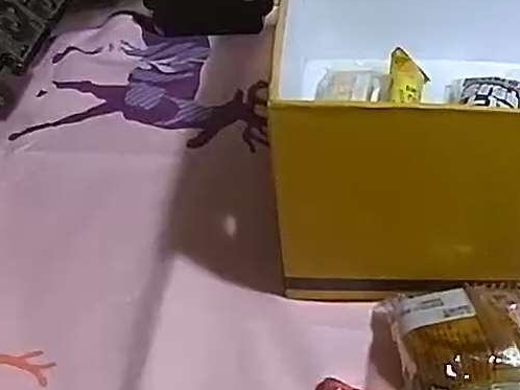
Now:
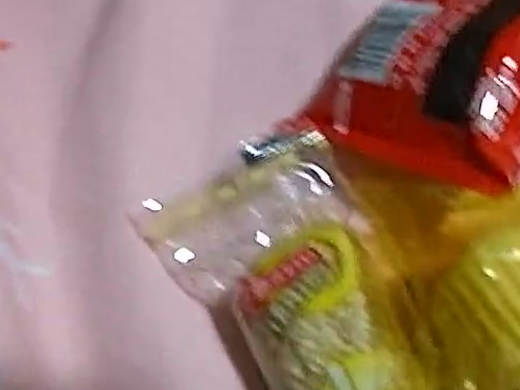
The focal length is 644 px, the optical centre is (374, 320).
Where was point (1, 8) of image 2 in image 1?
out of view
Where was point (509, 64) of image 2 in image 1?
out of view
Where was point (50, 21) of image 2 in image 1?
out of view
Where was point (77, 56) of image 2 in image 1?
out of view
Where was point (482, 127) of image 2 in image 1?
out of view
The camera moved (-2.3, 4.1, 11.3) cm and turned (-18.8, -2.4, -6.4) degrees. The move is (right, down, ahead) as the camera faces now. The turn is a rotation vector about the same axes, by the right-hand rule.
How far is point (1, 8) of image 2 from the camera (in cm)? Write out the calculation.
In image 1: out of view, so can't triangulate
Depth by eye ≈ 17.0 cm
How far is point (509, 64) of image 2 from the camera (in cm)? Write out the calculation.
In image 1: out of view, so can't triangulate
Depth by eye ≈ 13.6 cm
